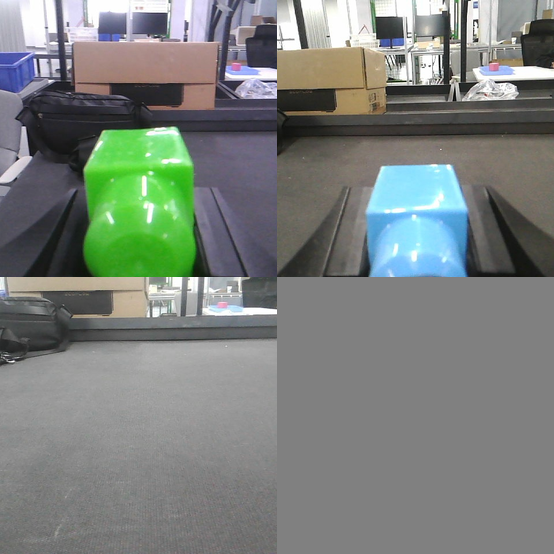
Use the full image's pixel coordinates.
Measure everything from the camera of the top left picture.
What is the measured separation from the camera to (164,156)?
9.5cm

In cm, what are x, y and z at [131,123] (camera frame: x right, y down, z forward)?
(-1.9, -4.4, 80.6)

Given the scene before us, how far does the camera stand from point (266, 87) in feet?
5.359

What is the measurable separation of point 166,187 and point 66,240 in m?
0.034

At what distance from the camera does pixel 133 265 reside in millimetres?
78

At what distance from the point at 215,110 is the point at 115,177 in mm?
870

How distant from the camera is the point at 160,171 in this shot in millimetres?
91

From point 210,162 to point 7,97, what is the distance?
2.748 feet

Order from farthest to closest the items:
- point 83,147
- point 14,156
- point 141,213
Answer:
point 14,156 → point 83,147 → point 141,213

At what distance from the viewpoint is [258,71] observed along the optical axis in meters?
2.265

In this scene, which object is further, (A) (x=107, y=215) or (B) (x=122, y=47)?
(B) (x=122, y=47)

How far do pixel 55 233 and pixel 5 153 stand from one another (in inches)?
46.63

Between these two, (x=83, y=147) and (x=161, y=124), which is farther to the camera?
(x=161, y=124)

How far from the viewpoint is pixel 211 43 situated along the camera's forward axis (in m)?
0.881

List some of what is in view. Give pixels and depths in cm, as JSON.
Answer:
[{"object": "glossy green block", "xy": [138, 191], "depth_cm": 8.5}]

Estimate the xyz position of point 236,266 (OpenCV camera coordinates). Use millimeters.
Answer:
(24, 31, 72)

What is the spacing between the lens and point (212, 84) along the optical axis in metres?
0.918

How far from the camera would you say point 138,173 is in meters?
0.090
